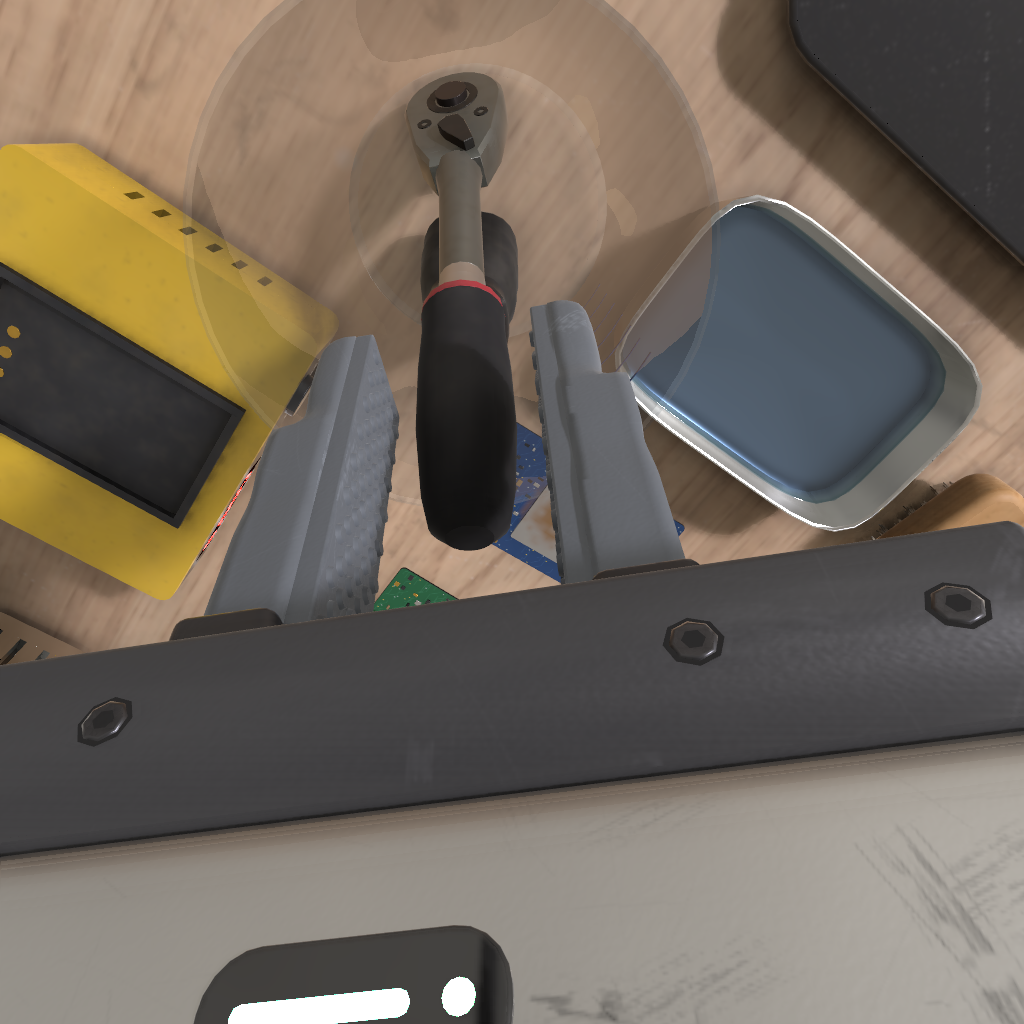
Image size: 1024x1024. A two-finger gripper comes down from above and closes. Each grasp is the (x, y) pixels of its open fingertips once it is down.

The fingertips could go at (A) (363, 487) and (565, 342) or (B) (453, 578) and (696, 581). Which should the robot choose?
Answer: A

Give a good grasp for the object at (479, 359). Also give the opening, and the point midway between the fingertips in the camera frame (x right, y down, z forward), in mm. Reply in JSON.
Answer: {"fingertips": [[371, 413], [565, 395]], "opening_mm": 44, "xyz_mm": [-10, -24, 167]}

